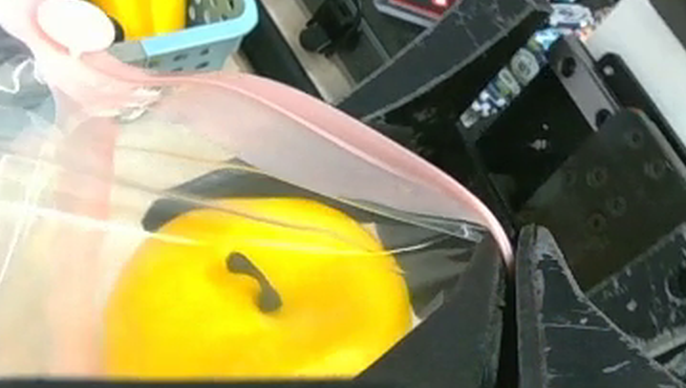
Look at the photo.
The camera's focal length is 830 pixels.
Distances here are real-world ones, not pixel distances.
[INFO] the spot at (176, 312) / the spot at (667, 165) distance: 12.1 cm
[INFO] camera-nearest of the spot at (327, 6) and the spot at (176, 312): The spot at (176, 312)
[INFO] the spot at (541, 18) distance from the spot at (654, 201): 6.1 cm
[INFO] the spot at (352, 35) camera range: 52.3 cm
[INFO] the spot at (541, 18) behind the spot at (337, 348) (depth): 8.2 cm
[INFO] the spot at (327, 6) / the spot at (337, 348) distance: 41.1 cm
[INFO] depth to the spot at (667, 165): 19.6 cm
